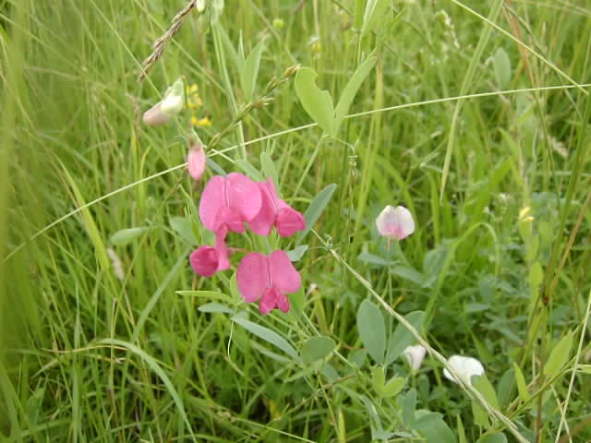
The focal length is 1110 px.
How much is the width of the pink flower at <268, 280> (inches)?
0.7 inches

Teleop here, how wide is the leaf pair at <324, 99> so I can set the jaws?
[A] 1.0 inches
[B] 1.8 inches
A

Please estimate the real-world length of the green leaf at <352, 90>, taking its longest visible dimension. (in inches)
0.9 inches

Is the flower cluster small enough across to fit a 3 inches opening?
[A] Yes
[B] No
A

